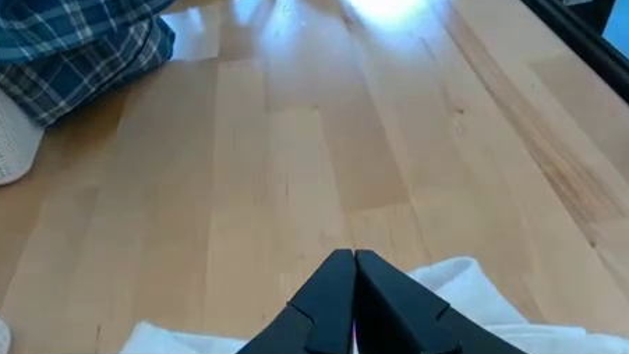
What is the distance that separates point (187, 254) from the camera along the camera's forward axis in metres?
0.311

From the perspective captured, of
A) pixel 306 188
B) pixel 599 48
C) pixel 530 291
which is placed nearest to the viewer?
pixel 530 291

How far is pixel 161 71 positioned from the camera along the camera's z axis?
0.490 m

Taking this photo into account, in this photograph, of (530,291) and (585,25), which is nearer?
(530,291)

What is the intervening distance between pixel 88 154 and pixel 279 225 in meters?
0.204

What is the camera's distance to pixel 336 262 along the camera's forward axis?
0.314 ft

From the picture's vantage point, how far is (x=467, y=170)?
33.8 centimetres

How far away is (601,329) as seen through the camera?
24.5 centimetres

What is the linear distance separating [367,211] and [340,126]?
9.9 cm

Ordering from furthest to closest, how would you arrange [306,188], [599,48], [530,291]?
[599,48] > [306,188] > [530,291]

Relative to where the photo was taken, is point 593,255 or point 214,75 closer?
point 593,255

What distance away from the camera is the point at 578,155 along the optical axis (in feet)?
1.106

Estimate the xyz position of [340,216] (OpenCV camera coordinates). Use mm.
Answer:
(18, 28, 320)

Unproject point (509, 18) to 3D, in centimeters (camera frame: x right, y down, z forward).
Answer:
(20.5, -16.7, 48.8)

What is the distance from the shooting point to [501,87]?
1.325 feet

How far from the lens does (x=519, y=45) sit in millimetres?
449

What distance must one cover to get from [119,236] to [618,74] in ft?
1.403

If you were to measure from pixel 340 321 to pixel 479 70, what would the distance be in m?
0.406

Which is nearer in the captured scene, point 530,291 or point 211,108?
point 530,291

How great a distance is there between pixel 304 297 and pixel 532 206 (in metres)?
0.274

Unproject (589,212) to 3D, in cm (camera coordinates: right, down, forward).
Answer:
(18.0, 2.4, 29.9)

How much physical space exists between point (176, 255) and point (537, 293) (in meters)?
0.232

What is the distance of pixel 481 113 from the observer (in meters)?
0.382
